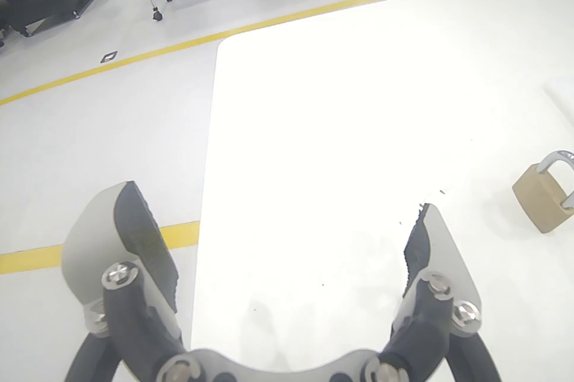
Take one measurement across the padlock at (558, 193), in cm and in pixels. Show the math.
True size ~ 4.2 cm
Edge pixels: (536, 164), (573, 213)
Apparent size = sqrt((573 - 536)**2 + (213 - 164)**2) = 61 px
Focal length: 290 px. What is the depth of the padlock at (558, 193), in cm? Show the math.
Distance = focal length * true size / apparent size = 290 * 4.2 / 61 = 20.0 cm
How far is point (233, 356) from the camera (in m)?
0.212
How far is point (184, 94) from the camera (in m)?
1.589
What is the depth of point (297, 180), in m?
0.286
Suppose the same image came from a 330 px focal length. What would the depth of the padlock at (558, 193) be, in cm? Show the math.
Distance = focal length * true size / apparent size = 330 * 4.2 / 61 = 22.7 cm
